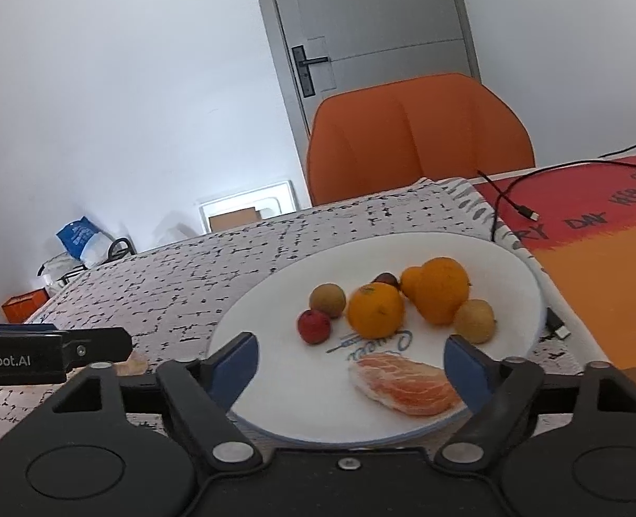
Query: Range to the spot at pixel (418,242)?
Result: 301 millimeters.
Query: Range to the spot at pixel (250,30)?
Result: 1519 millimeters.
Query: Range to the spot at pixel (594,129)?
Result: 804 millimeters.
